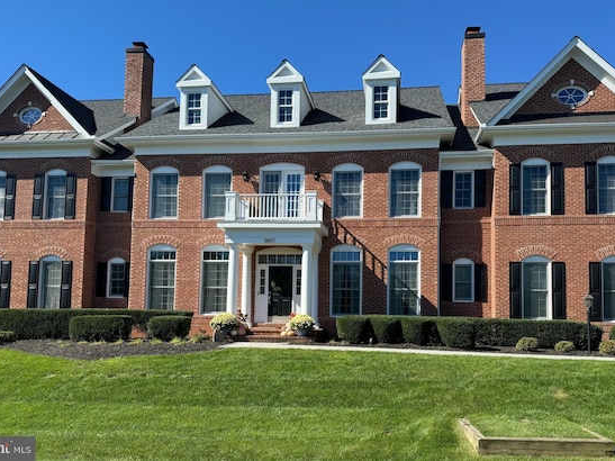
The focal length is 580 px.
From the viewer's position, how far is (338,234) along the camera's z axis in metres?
20.0

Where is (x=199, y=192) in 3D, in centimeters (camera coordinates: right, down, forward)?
(-385, -135, 2092)

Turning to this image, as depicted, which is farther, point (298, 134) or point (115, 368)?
point (298, 134)

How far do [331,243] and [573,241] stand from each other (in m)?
7.86

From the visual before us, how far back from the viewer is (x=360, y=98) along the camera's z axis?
2252cm

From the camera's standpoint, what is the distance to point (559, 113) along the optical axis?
18.9 m

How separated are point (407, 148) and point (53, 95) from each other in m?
13.5

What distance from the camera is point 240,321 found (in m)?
18.6

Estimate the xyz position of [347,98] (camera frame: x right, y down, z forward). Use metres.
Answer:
(1.59, -5.18, 22.78)

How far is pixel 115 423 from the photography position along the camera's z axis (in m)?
10.5

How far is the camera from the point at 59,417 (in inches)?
432

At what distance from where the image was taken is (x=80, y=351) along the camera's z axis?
50.8ft

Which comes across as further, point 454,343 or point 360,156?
point 360,156

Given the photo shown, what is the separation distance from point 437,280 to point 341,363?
7.18 metres

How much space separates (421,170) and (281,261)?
573 centimetres

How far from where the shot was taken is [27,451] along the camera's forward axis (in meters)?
9.05

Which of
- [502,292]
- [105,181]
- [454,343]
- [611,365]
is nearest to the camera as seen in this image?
[611,365]

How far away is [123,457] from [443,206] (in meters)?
14.0

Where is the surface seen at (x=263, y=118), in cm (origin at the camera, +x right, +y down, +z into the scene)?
(-164, -418, 2182)

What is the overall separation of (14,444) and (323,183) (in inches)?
512

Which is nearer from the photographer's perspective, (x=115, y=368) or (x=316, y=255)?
(x=115, y=368)

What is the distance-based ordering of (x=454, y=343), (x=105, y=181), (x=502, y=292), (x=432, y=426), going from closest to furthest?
(x=432, y=426), (x=454, y=343), (x=502, y=292), (x=105, y=181)

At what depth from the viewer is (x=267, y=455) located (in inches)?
337
